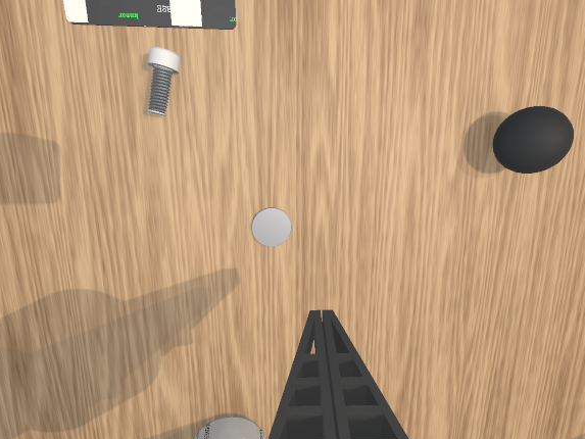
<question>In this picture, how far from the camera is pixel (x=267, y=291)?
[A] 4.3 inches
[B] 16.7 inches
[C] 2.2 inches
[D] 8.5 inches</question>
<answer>[D]</answer>
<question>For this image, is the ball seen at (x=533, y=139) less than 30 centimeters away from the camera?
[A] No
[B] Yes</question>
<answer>[B]</answer>
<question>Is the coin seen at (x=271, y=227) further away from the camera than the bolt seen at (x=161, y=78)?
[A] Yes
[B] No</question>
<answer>[A]</answer>
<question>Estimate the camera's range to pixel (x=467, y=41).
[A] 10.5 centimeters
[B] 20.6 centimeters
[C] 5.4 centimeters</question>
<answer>[B]</answer>
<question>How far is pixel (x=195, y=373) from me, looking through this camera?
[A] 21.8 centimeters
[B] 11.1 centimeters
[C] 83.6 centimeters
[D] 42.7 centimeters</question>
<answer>[A]</answer>
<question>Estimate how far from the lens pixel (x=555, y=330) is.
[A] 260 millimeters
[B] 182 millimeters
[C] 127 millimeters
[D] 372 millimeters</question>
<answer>[A]</answer>
